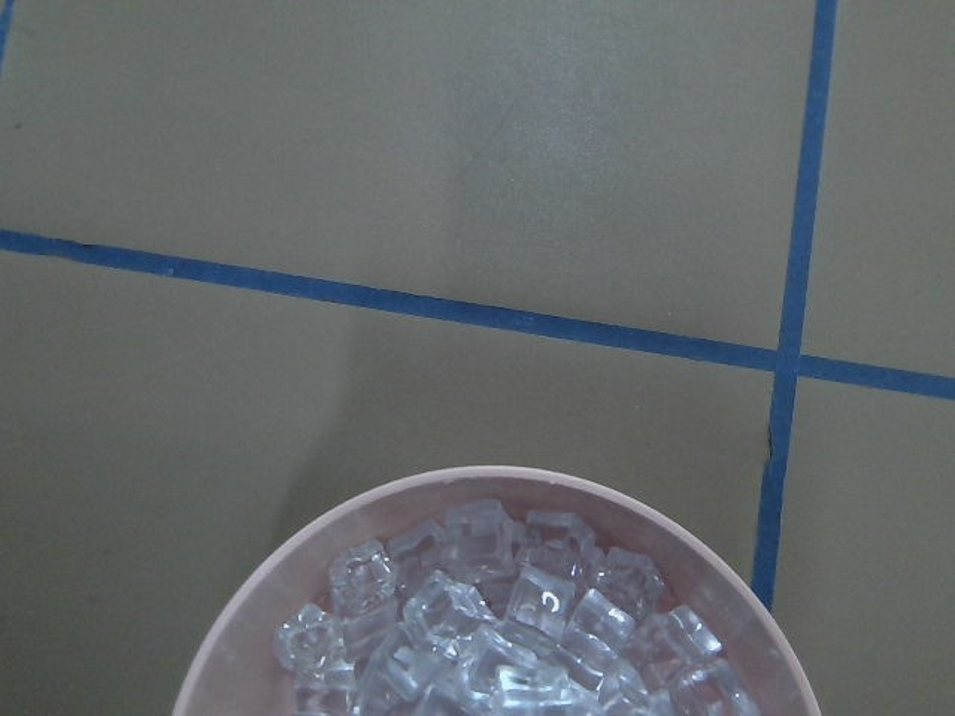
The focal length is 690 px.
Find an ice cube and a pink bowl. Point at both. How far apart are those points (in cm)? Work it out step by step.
Ice cube: at (363, 573), depth ≈ 26.1 cm
Pink bowl: at (236, 679), depth ≈ 23.6 cm
Gap across the image ≈ 4.9 cm
Depth gap = 26.1 − 23.6 = 2.5 cm
Distance = √(gap across the image² + depth gap²) = √(4.9² + 2.5²) = 5.5 cm
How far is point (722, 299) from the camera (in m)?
0.319
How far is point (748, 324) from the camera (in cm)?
31.7
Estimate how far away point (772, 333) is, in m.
0.316
